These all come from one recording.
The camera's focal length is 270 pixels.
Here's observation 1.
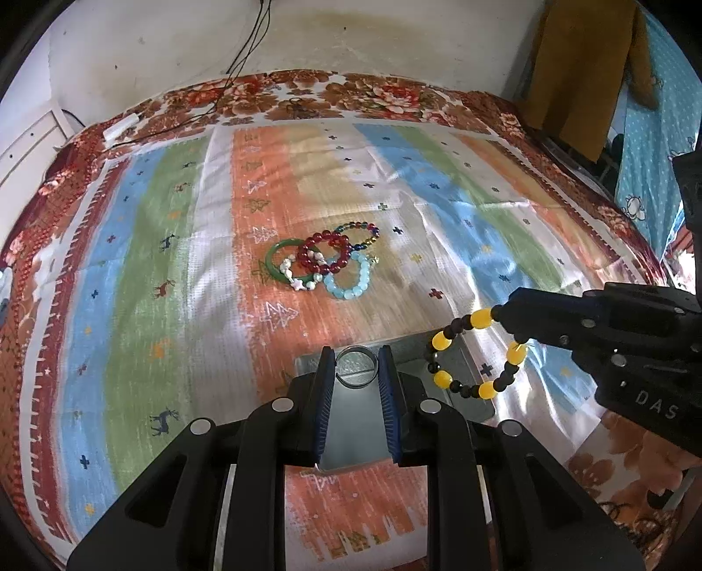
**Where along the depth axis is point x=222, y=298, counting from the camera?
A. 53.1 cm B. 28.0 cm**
B. 28.0 cm

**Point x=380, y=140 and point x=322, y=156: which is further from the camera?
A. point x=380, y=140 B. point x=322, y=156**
A. point x=380, y=140

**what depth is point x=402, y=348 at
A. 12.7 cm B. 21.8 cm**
B. 21.8 cm

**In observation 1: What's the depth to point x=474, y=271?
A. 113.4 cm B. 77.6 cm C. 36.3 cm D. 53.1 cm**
C. 36.3 cm

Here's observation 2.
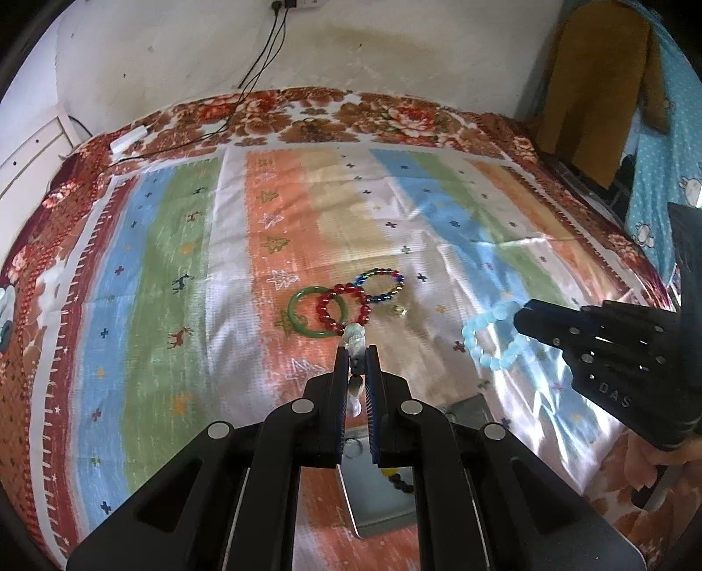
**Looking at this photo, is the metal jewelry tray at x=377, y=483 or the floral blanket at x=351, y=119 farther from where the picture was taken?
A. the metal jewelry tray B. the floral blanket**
B. the floral blanket

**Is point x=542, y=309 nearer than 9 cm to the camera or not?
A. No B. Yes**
A. No

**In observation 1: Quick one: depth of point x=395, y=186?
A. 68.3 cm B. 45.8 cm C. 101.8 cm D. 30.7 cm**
B. 45.8 cm

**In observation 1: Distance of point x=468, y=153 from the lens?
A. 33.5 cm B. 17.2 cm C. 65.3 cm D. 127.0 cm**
C. 65.3 cm

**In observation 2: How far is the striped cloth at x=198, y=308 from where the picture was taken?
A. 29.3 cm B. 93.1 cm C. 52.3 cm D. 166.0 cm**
A. 29.3 cm

